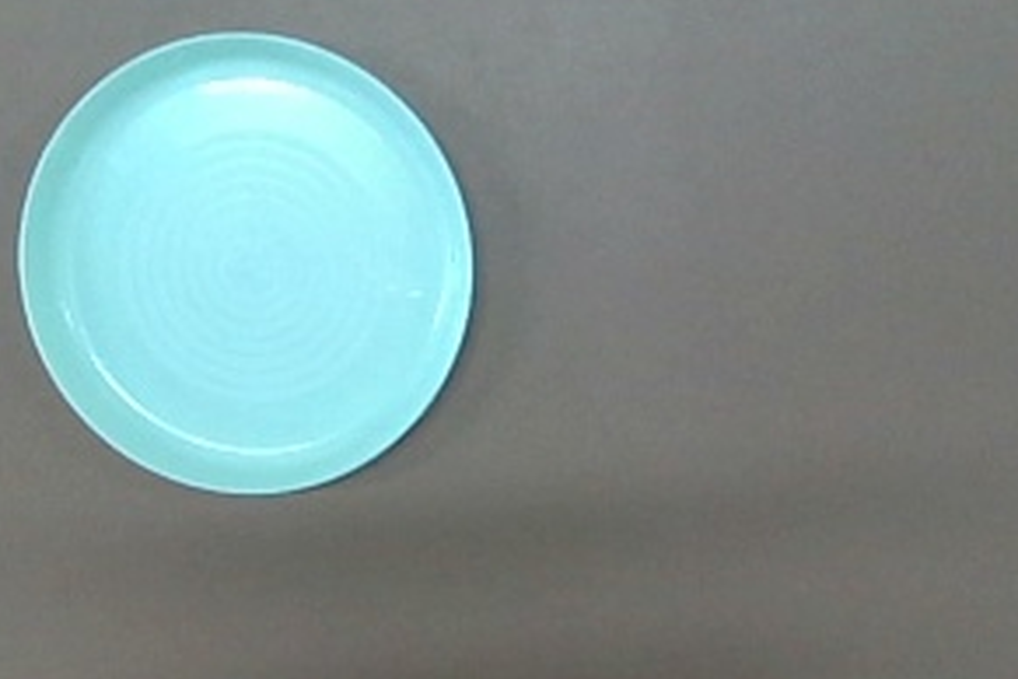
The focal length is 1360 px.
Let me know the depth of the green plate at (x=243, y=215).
55.7 cm
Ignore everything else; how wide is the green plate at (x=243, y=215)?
18.4 cm
